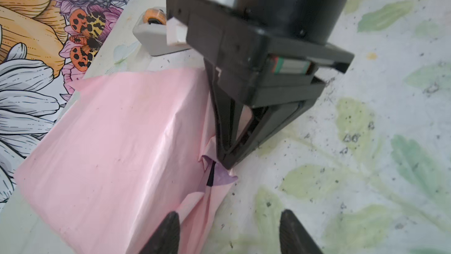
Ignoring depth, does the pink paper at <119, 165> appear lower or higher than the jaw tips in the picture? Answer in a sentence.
The pink paper at <119, 165> is higher in the picture.
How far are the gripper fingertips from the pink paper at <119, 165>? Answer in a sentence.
The separation between the fingertips and the pink paper at <119, 165> measures 4.0 inches.
